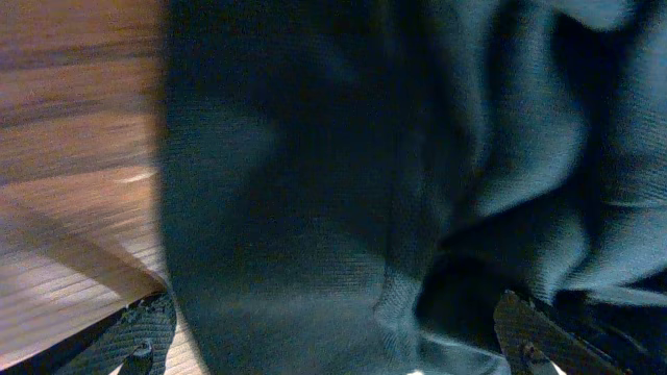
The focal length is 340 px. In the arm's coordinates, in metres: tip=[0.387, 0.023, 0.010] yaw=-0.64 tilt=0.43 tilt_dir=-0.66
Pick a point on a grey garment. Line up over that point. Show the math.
Grey garment: pixel (413, 147)
Where the gripper would land: (311, 271)
Offset right in the picture ≈ 0.033 m
Offset up in the picture ≈ 0.038 m
Picture right, in the arm's axes = (cos(yaw), sin(yaw)) = (cos(-0.64), sin(-0.64)) = (0.802, -0.597)
Picture up, in the arm's axes = (-sin(yaw), cos(yaw)) = (0.597, 0.802)
Move = offset right × picture right + offset up × picture up = 0.033 × (0.802, -0.597) + 0.038 × (0.597, 0.802) = (0.049, 0.011) m
Goal = tip + move = (0.387, 0.023) + (0.049, 0.011) = (0.436, 0.034) m
Distance to move = √(0.049² + 0.011²) = 0.050 m
Lined up before moving (within 0.02 m)? 0.050 ≥ 0.02, so no
